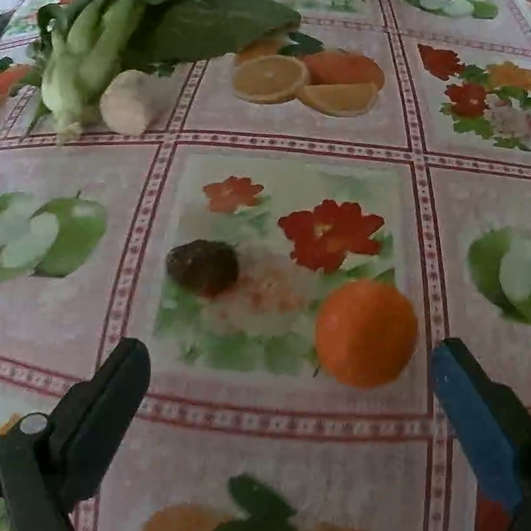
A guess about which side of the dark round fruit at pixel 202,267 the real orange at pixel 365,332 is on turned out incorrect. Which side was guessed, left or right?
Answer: left
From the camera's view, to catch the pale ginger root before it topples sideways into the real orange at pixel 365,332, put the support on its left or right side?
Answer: right
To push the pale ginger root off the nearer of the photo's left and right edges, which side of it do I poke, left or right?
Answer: right
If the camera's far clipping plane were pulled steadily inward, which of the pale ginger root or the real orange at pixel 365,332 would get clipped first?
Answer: the pale ginger root
